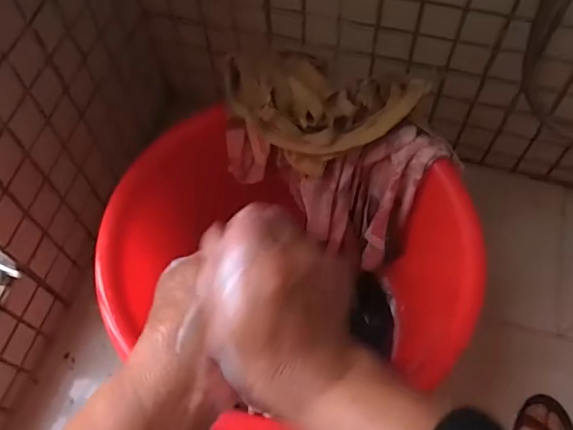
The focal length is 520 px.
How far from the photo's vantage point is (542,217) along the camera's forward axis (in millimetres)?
798

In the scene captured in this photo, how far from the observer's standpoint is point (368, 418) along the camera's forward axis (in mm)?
242

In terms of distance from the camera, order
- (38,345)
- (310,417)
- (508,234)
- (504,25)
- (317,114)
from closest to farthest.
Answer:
(310,417) → (317,114) → (504,25) → (38,345) → (508,234)

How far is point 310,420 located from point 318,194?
32.8cm

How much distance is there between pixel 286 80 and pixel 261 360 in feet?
1.056

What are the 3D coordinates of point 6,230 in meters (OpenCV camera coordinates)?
(-0.313, 0.018, 0.583)

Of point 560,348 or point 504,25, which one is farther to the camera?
point 560,348

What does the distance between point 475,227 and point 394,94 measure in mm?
151

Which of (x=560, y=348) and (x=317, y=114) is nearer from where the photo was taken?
(x=317, y=114)

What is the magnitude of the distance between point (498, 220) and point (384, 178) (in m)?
0.336

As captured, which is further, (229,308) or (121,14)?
(121,14)

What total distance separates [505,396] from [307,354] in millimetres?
508

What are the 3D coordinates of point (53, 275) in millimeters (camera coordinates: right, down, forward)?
(-311, 81, 696)

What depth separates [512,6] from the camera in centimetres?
59.4

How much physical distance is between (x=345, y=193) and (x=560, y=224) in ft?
1.413

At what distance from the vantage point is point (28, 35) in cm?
54.9

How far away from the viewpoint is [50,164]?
2.076 feet

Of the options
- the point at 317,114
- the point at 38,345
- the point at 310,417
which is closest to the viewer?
the point at 310,417

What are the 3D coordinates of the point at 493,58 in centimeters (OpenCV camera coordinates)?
(26.4, -19.9, 66.4)

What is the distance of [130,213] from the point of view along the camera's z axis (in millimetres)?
477

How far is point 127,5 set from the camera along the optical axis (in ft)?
2.362

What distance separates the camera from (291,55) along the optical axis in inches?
19.94

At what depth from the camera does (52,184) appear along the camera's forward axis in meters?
0.647
